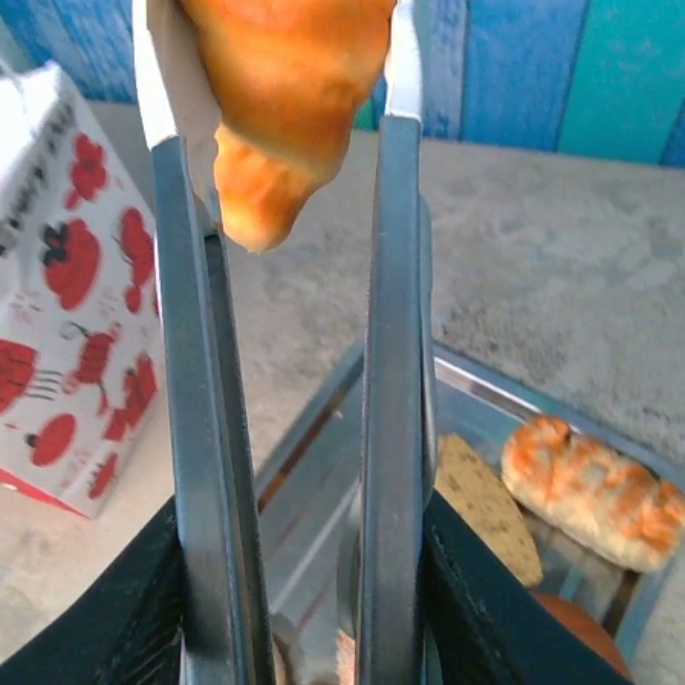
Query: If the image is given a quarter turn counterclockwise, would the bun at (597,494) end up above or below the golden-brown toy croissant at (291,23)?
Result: above
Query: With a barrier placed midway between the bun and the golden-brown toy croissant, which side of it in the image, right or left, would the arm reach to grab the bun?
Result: right
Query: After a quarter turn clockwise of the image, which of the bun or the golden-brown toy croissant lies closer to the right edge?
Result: the golden-brown toy croissant
